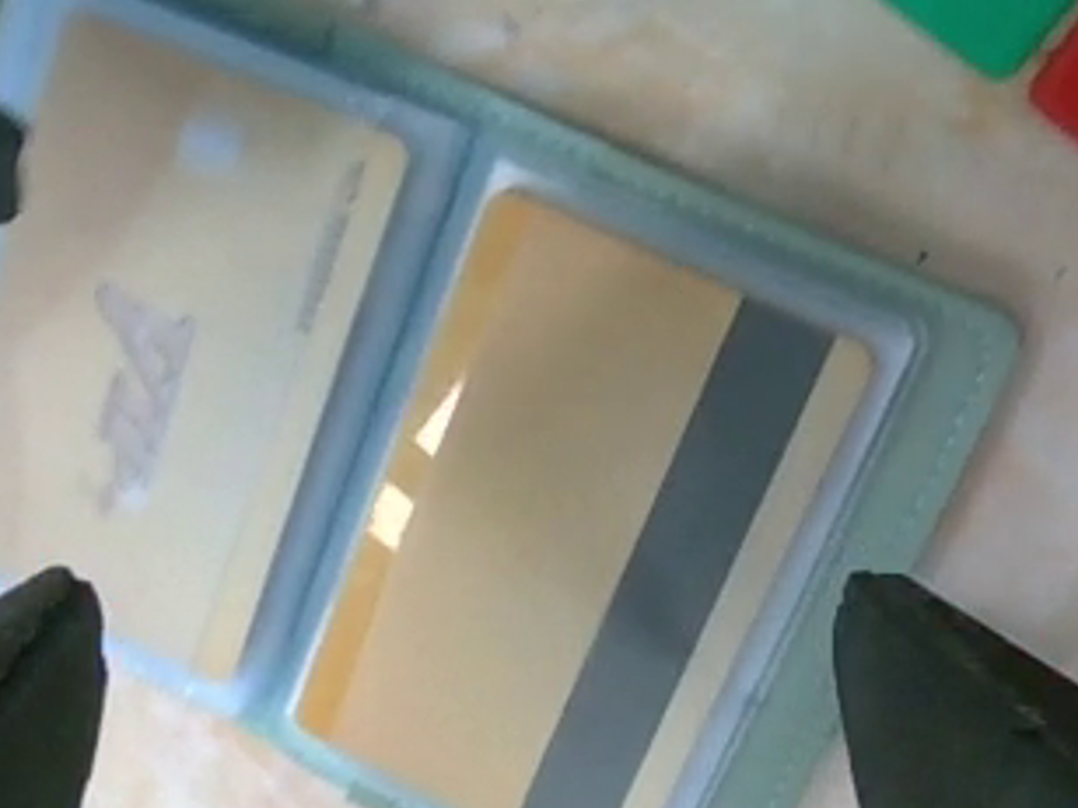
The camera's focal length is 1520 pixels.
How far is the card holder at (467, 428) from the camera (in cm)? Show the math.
Physical size ≈ 10.0 cm
Edges: (238, 718), (515, 103)
Size in the image = √((515 − 238)² + (718 − 103)²) = 675 px
Distance = focal length × physical size / size in the image = 1520 × 10.0 / 675 = 22.5 cm
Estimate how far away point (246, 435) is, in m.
0.217
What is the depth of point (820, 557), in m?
0.197
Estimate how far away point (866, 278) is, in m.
0.192
